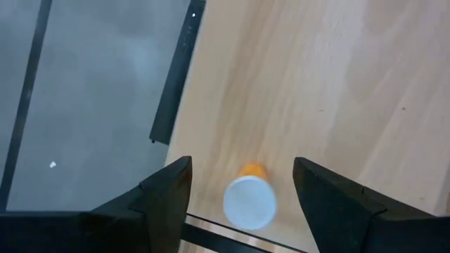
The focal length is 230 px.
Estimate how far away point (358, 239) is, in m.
0.06
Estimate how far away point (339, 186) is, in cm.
7.4
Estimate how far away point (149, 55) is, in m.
0.68
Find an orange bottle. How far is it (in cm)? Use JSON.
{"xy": [250, 200], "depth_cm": 13.6}
